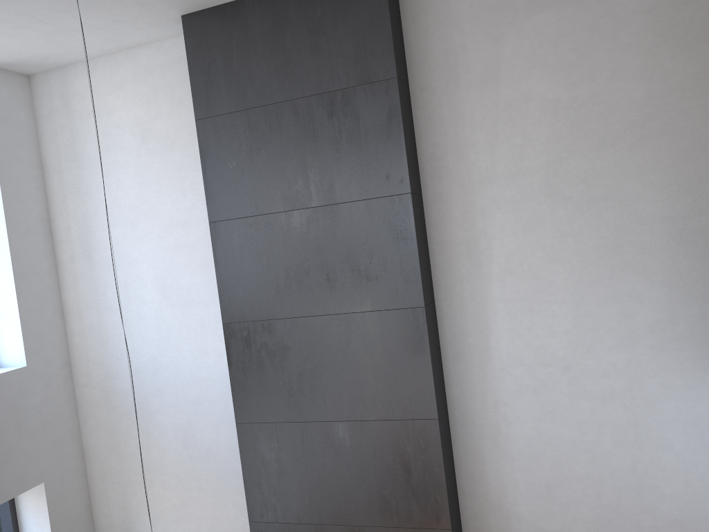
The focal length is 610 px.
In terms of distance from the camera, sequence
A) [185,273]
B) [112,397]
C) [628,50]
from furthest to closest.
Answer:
[112,397]
[185,273]
[628,50]

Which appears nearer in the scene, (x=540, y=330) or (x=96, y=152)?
(x=540, y=330)

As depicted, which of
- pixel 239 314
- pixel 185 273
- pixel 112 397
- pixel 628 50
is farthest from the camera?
pixel 112 397

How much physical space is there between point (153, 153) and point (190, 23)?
3.54ft

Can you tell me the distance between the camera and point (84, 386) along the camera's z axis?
530 centimetres

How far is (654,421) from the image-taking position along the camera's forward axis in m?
3.85

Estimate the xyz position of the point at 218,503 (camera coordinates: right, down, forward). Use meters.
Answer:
(-1.10, 1.91, 4.95)

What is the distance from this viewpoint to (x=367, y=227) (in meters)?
4.02

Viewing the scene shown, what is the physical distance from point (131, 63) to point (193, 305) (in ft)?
6.53

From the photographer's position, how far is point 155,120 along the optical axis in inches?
191

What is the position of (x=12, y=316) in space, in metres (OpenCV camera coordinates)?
(-2.73, 0.41, 4.91)

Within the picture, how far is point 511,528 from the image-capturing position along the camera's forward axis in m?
4.20

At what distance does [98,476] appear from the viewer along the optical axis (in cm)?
533

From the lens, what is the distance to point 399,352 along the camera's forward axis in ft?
13.2

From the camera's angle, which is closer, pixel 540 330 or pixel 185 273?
pixel 540 330

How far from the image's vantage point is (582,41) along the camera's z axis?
3.81 m

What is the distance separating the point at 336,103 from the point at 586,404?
100 inches

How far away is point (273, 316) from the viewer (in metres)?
4.30

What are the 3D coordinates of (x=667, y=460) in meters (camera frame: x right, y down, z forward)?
(1.96, 1.22, 3.84)

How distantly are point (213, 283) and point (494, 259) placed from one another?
2161 millimetres

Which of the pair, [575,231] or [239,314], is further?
[239,314]

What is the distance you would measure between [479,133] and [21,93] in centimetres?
381

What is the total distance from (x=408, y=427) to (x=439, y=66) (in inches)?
94.5
